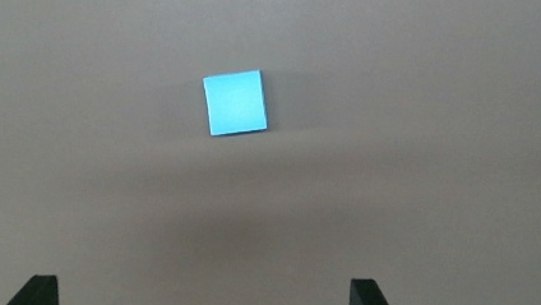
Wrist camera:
gripper-frame in-plane gripper move to the blue block (centimeters):
right by 1; up by 3
end effector approach distance the blue block (centimeters):
38
